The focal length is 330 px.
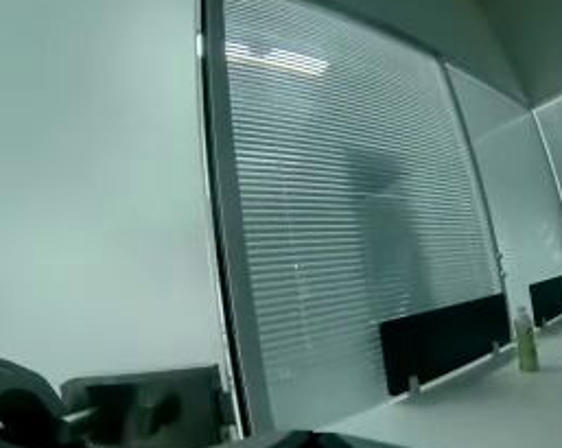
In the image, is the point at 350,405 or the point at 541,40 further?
the point at 541,40

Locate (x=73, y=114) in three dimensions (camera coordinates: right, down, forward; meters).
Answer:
(-0.492, -0.266, 0.718)

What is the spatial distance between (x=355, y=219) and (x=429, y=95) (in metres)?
0.872

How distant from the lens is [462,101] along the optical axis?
1580 mm

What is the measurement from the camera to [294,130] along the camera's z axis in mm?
999

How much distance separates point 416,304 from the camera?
3.411 ft

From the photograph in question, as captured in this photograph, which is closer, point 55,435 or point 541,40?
point 55,435

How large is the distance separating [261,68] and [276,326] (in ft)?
2.560

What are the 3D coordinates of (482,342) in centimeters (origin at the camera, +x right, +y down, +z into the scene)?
(78.7, 45.3, 109.3)

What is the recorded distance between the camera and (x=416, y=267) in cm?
108.3

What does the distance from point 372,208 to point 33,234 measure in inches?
36.83

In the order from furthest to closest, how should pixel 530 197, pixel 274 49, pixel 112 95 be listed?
pixel 530 197 → pixel 274 49 → pixel 112 95

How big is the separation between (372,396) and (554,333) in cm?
105.4

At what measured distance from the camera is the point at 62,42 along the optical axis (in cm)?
74.3

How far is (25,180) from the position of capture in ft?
2.073

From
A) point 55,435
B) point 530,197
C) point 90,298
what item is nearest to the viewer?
point 55,435

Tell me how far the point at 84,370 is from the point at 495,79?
2.631 m

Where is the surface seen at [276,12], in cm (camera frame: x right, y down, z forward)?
(-2.8, -77.8, 112.2)

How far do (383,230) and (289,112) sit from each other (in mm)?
487

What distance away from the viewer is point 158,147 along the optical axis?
31.49 inches

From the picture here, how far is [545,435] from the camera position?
0.426m

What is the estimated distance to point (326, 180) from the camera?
100.7cm

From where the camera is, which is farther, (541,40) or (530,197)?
(541,40)
